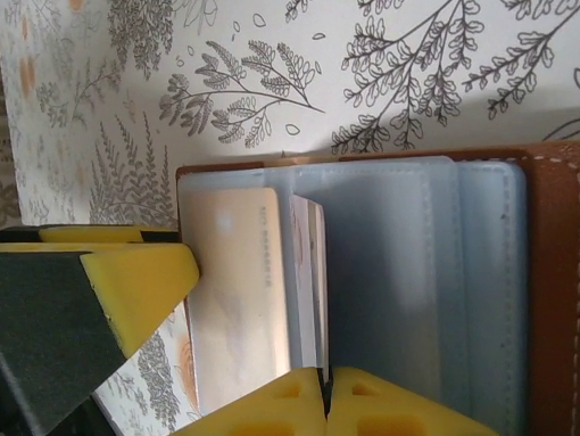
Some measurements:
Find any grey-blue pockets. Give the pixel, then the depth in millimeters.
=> (408, 290), 90 mm
